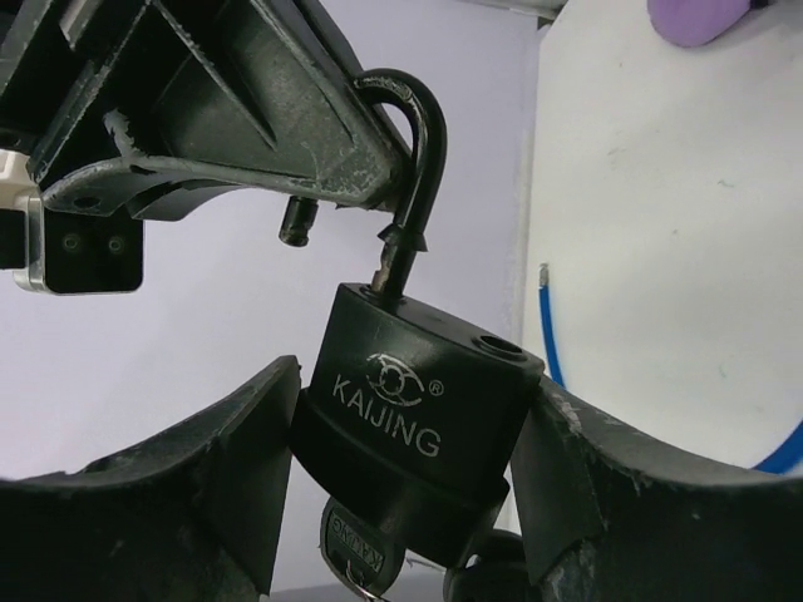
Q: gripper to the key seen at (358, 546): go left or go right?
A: Left.
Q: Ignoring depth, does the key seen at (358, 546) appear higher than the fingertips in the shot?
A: No.
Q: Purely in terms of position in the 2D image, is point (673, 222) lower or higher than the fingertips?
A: Higher.
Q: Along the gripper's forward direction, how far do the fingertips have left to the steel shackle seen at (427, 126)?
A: 26 mm.
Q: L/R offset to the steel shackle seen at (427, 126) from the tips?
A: 7 mm to the right.
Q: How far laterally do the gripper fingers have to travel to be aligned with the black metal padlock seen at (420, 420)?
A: 5 mm to the right.
